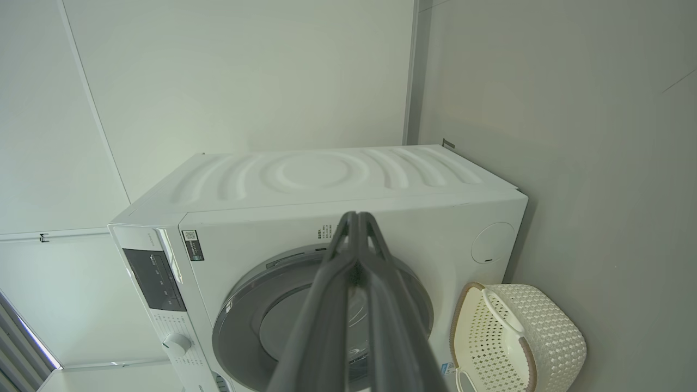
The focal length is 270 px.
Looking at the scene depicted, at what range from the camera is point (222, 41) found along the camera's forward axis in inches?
32.99

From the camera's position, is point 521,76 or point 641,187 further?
point 521,76

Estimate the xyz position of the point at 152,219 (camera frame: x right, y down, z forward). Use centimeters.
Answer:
(-31.5, 0.4, 42.8)

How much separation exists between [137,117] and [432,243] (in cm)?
100.8

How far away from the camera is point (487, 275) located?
0.61 m

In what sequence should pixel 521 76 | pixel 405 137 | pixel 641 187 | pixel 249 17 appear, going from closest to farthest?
pixel 641 187, pixel 521 76, pixel 249 17, pixel 405 137

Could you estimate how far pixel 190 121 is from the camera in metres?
0.91

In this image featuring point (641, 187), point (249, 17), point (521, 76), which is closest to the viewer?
point (641, 187)

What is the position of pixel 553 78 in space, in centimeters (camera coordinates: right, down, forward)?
(36.0, -24.3, 46.2)

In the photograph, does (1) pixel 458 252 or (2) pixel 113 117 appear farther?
(2) pixel 113 117

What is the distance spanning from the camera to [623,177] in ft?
1.20

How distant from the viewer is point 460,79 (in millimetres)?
718

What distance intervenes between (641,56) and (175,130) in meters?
1.15

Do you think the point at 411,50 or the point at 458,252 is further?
the point at 411,50

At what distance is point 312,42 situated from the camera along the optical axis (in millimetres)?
877

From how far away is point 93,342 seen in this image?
1.22m

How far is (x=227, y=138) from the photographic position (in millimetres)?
955

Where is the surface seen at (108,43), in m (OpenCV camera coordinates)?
(-0.733, -0.528, 0.786)

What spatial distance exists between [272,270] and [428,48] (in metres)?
0.85

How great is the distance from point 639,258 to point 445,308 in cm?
35.9

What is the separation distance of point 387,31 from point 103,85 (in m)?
0.94

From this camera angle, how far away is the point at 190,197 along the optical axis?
500 mm

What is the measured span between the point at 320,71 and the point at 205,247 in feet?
2.42
